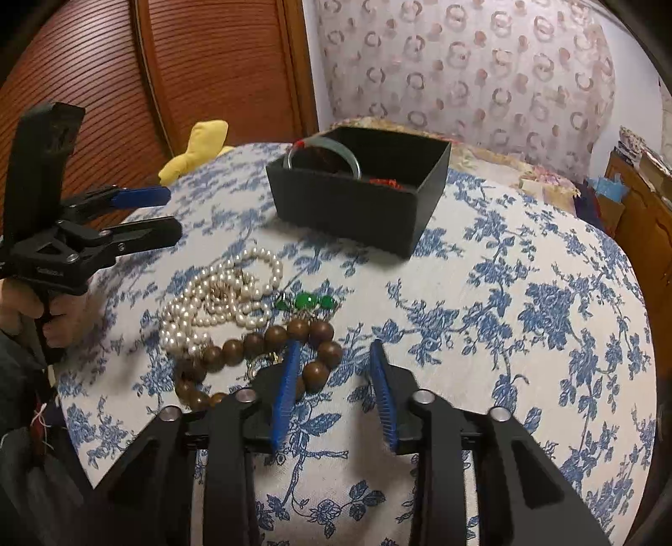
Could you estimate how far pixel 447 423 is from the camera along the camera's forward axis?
0.209 ft

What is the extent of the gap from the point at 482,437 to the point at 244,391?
80mm

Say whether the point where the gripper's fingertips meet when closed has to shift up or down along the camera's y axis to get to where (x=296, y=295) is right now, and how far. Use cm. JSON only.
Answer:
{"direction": "up", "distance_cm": 2.9}

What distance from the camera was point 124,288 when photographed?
0.199 m

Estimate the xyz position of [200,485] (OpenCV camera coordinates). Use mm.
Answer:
(-71, 107, 92)

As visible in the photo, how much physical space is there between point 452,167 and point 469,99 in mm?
1068

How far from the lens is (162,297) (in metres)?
0.185

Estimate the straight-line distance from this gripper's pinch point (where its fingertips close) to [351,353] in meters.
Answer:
0.015

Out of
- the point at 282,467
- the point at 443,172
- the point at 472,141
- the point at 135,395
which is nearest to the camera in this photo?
the point at 282,467

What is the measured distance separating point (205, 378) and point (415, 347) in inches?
4.99

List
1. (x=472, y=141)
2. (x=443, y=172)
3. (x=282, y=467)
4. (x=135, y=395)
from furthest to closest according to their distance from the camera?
(x=472, y=141), (x=443, y=172), (x=135, y=395), (x=282, y=467)

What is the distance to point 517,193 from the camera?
24.5cm

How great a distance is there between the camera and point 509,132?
1319 millimetres

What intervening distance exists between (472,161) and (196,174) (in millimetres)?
1074

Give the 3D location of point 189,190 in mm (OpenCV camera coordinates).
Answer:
(-219, -140, 328)

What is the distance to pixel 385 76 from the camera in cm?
149.7

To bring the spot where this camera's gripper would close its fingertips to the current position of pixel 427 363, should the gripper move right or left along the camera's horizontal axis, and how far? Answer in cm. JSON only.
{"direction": "right", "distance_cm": 5.0}

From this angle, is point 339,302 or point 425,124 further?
point 425,124

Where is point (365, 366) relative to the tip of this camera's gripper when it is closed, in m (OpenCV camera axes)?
(0.016, 0.009, 0.006)

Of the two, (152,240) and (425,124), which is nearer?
(152,240)

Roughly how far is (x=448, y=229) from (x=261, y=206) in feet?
0.614

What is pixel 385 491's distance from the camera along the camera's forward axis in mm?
90

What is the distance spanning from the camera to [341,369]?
13.6 centimetres

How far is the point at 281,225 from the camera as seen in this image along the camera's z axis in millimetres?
231

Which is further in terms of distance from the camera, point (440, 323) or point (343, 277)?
point (343, 277)

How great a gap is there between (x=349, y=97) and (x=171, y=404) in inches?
92.14

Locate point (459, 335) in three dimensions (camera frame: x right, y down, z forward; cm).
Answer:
(7.5, 3.1, 14.1)
